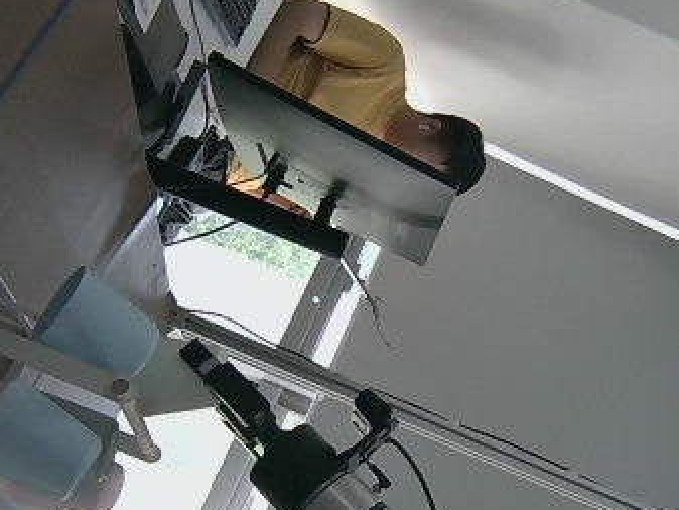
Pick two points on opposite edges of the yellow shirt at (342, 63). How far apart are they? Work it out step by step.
Actual size ≈ 27.2 cm
Edges: (301, 42), (403, 94)
Size in pixels = √((403 - 301)² + (94 - 42)²) = 114 px
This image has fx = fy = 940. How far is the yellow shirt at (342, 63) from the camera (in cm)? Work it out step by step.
Depth = focal length × actual size / size in pixels = 940 × 27.2 / 114 = 224.3 cm
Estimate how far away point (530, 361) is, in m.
2.91
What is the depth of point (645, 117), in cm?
257.3
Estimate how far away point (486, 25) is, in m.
2.49
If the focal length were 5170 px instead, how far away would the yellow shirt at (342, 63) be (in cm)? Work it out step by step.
Depth = focal length × actual size / size in pixels = 5170 × 27.2 / 114 = 1233.5 cm
